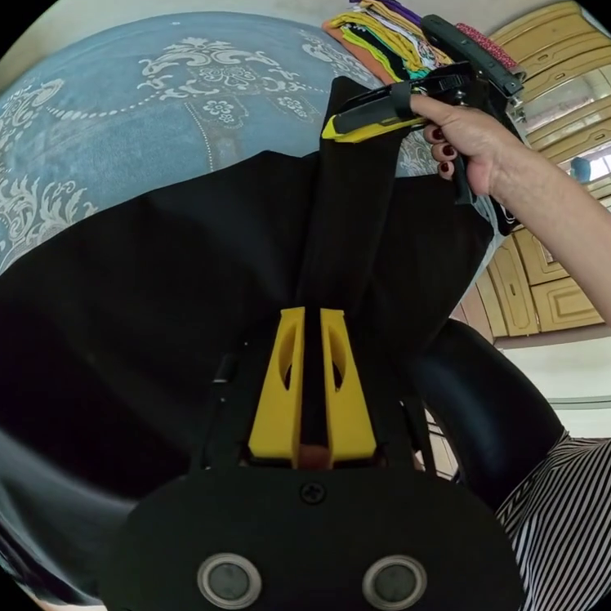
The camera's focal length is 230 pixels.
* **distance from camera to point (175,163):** 0.284 meters
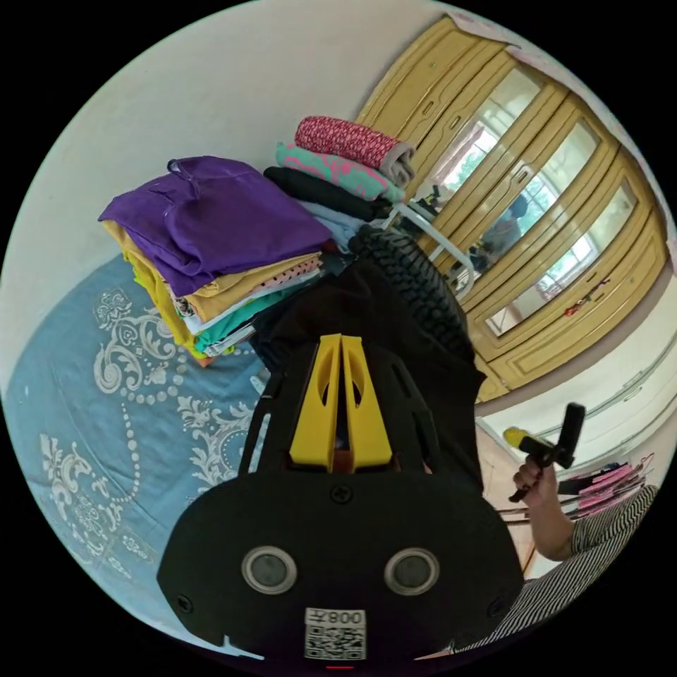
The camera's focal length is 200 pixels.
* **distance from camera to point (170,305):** 0.290 meters
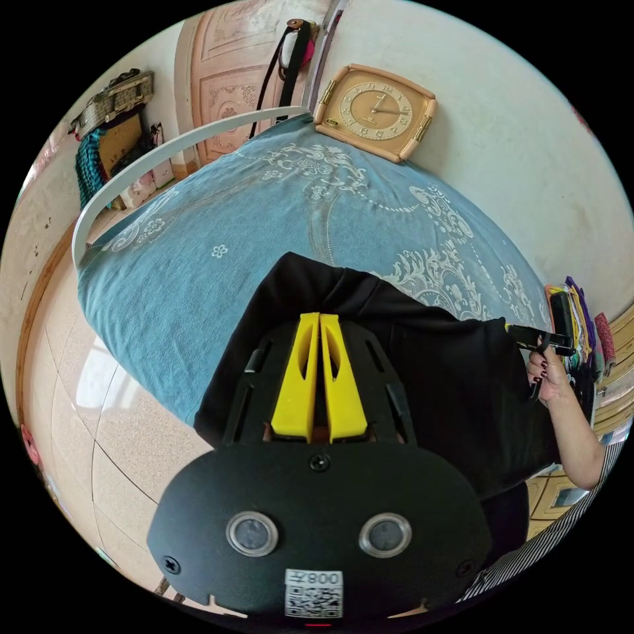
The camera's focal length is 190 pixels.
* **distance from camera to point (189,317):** 0.283 meters
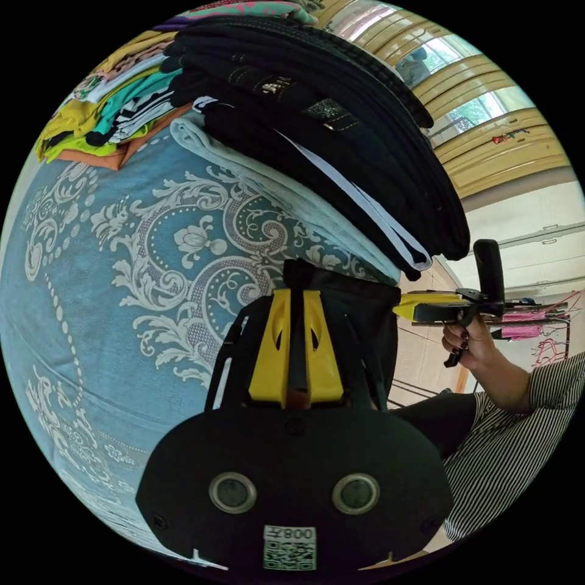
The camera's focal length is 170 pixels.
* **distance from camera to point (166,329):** 0.245 meters
